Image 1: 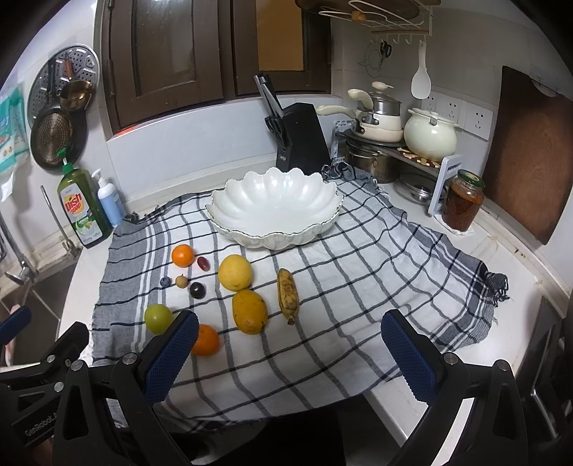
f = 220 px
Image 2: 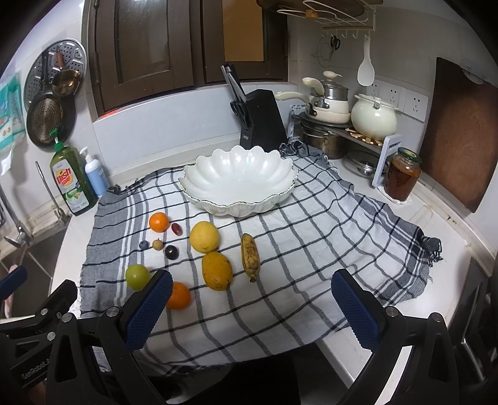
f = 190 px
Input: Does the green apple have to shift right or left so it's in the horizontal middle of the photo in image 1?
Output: right
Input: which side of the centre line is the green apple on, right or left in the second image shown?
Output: left
